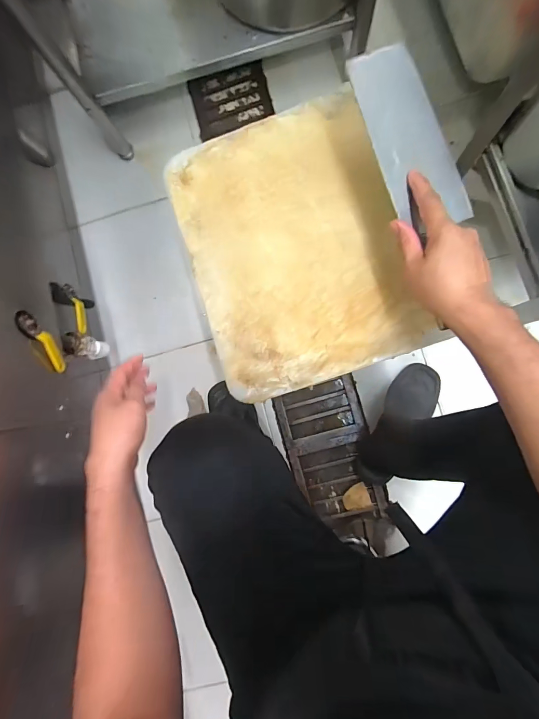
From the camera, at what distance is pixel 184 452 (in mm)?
416

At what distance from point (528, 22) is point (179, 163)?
21.99 inches

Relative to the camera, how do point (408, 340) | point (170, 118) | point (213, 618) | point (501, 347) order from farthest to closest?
1. point (170, 118)
2. point (408, 340)
3. point (213, 618)
4. point (501, 347)

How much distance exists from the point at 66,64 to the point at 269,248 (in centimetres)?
57.2

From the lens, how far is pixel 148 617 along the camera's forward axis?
34.6 cm

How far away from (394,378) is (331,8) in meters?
0.789

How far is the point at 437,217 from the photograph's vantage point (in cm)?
36.3

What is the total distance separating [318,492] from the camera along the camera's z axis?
859mm

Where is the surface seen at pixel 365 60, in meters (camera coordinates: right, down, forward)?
(0.105, -0.328, 0.381)

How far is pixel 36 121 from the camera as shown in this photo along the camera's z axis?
2.951 feet

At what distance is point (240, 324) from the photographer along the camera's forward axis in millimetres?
497

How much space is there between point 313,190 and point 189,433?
373mm

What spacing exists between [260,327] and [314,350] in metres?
0.084

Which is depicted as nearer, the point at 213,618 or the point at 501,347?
the point at 501,347

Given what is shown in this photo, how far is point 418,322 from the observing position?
46.5 cm

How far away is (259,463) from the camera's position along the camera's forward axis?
0.439 metres

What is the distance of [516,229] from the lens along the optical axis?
1.970 feet

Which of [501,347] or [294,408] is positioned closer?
[501,347]

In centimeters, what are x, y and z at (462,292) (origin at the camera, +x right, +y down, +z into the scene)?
(19.2, -6.6, 34.6)

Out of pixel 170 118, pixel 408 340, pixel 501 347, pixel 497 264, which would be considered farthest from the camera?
pixel 170 118

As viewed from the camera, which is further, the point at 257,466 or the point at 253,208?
the point at 253,208

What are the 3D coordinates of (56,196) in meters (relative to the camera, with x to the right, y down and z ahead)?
(-0.552, -0.421, 0.901)

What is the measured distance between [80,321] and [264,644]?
1.779ft
